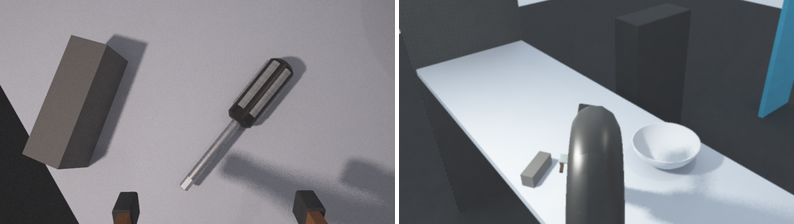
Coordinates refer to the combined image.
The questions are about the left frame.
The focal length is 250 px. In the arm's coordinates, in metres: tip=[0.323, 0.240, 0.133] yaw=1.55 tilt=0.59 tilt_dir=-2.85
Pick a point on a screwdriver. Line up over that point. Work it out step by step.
Screwdriver: at (247, 109)
Where the gripper would land: (225, 187)
Error right in the image: about 0.018 m
Error up in the image: about 0.057 m
Image right, in the arm's axes = (cos(yaw), sin(yaw)) = (cos(1.55), sin(1.55)) = (0.021, 1.000)
Image up, in the arm's axes = (-sin(yaw), cos(yaw)) = (-1.000, 0.021)
Move = error right * image right + error up * image up = 0.018 * (0.021, 1.000) + 0.057 * (-1.000, 0.021) = (-0.057, 0.019) m
New position = tip + move = (0.323, 0.240) + (-0.057, 0.019) = (0.266, 0.259) m
Distance to move = sqrt((-0.057)^2 + 0.019^2) = 0.060 m
Lined up before the move (within 0.02 m)? 0.060 >= 0.02, so no
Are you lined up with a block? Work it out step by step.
Block: at (76, 105)
Where the gripper would land: (225, 187)
Error right in the image: about -0.112 m
Error up in the image: about 0.064 m
Image right, in the arm's axes = (cos(yaw), sin(yaw)) = (cos(1.55), sin(1.55)) = (0.021, 1.000)
Image up, in the arm's axes = (-sin(yaw), cos(yaw)) = (-1.000, 0.021)
Move = error right * image right + error up * image up = -0.112 * (0.021, 1.000) + 0.064 * (-1.000, 0.021) = (-0.066, -0.111) m
New position = tip + move = (0.323, 0.240) + (-0.066, -0.111) = (0.257, 0.129) m
Distance to move = sqrt((-0.066)^2 + (-0.111)^2) = 0.129 m
Lined up (within 0.02 m)? 0.129 >= 0.02, so no
